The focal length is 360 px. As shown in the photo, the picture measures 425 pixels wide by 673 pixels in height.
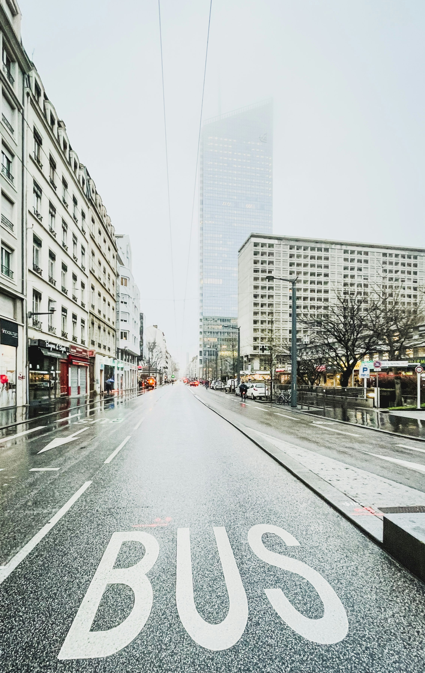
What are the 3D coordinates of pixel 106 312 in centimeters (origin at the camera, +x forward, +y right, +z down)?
(5153, -1528, -345)

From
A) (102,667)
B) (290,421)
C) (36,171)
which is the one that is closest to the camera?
(102,667)

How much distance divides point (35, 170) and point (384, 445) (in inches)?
1123

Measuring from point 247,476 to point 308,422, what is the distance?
35.2ft

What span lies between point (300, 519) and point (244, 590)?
6.31ft

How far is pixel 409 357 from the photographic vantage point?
34633 mm

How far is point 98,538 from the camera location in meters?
4.32

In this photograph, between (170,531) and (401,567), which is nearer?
(401,567)

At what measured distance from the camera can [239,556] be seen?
3.86m

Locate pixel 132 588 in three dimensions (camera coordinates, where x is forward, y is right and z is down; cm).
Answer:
(328, -74, 231)

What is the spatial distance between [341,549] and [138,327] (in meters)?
76.3

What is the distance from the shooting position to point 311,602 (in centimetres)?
308

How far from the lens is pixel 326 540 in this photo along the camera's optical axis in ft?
14.0

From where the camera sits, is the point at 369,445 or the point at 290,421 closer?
the point at 369,445

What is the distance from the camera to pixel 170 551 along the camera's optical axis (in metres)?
3.98

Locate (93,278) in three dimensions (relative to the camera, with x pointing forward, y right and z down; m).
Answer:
(43.81, -14.62, -7.05)

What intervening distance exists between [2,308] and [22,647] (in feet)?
72.5

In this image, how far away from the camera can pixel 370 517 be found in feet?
16.0

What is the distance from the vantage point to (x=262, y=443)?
1045 centimetres

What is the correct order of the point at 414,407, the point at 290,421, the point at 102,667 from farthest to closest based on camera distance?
the point at 414,407 → the point at 290,421 → the point at 102,667

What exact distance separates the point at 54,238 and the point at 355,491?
101ft

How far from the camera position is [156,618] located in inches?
112

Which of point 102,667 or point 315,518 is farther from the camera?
point 315,518
